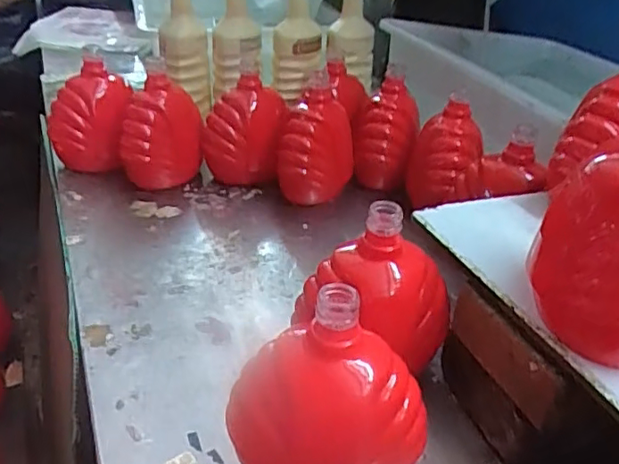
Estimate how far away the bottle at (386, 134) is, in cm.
81.6
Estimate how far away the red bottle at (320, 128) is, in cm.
79.4
